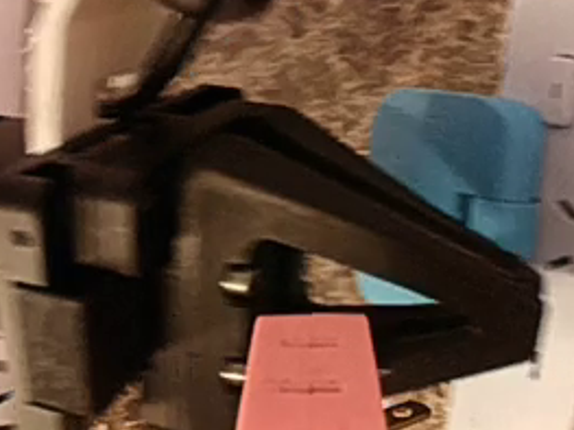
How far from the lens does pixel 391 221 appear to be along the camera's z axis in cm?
14.9

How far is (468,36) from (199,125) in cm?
12.2

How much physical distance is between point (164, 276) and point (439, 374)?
62mm

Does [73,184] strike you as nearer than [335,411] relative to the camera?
No

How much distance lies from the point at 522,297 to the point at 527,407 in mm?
55

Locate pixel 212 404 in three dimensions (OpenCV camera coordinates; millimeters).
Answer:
(-16, 41, 159)

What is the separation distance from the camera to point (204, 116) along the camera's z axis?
16.6 cm

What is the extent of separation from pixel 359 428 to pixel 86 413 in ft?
0.24

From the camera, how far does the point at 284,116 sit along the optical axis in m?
0.17

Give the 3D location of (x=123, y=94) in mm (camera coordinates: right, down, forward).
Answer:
(-36, -27, 162)

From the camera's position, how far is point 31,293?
0.426 ft

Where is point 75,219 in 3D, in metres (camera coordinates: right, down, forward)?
(-0.038, 0.001, 0.130)

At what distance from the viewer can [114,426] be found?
0.55 metres

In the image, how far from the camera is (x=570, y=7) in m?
0.17

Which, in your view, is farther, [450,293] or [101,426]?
[101,426]

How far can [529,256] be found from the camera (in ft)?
0.61

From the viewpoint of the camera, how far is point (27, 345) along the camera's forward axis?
0.13 m

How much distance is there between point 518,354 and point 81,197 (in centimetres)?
9.5

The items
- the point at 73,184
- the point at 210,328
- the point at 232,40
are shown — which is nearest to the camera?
the point at 73,184

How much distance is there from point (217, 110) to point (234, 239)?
4.0cm

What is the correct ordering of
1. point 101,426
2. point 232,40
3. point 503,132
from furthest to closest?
1. point 101,426
2. point 232,40
3. point 503,132

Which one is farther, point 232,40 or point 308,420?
point 232,40

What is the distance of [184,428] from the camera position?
161 mm
